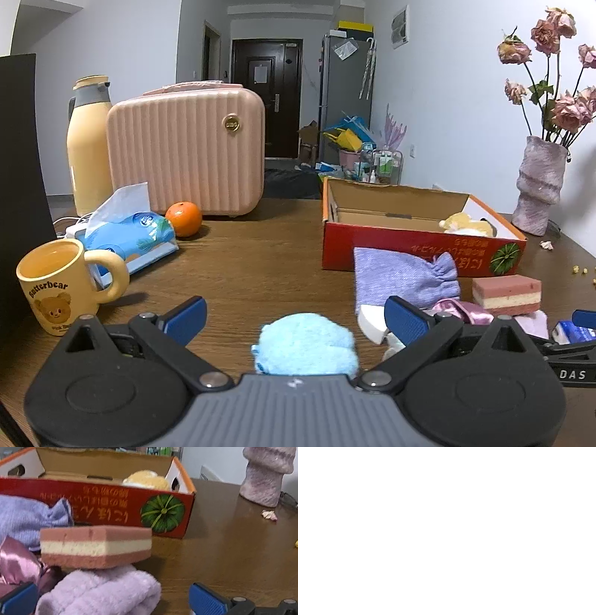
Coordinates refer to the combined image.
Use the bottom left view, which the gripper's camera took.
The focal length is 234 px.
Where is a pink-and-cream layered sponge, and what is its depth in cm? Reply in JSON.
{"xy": [96, 546], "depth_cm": 17.2}
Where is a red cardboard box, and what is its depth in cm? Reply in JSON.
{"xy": [82, 500], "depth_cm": 31.1}
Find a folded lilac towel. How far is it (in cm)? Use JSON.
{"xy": [98, 606], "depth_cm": 15.7}
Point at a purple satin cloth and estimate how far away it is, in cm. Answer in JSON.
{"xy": [16, 561], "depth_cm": 18.0}
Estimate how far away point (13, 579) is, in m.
0.175
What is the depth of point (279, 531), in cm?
37.1
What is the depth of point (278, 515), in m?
0.440
